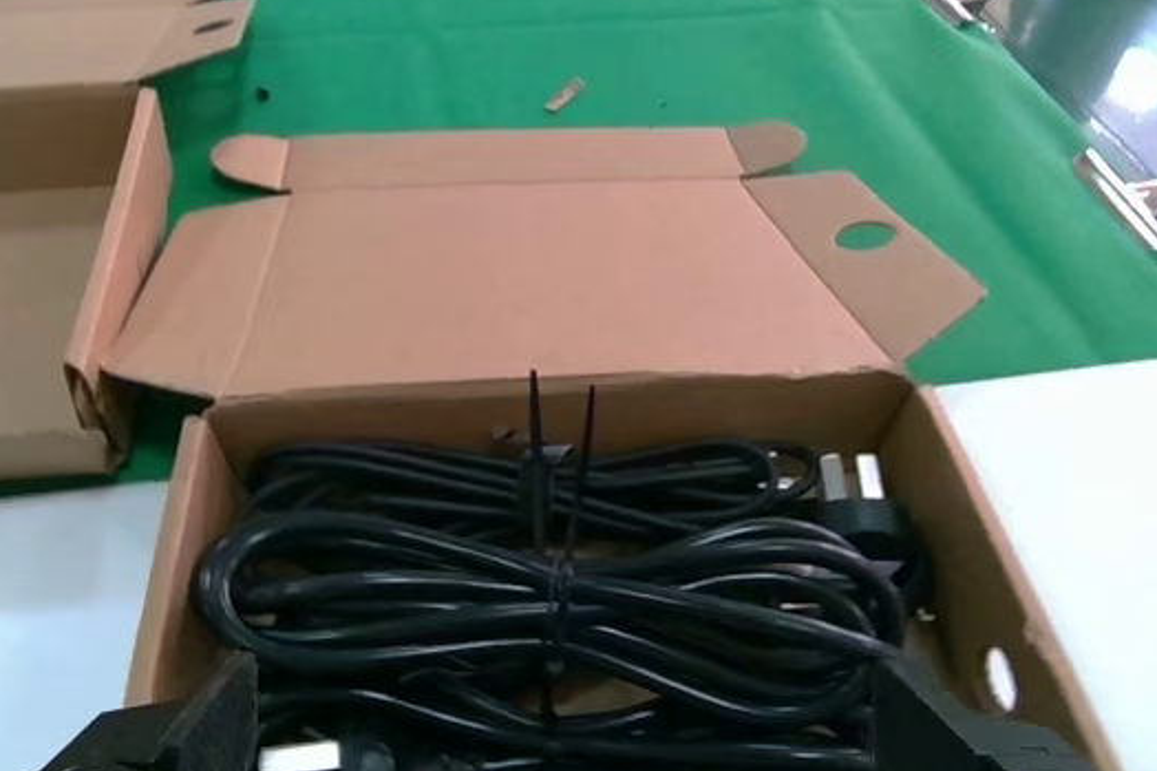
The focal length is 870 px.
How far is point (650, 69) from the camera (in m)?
0.525
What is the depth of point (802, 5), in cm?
58.6
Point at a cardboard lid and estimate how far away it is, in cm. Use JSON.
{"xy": [559, 252], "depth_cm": 37.6}
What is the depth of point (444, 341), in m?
0.314
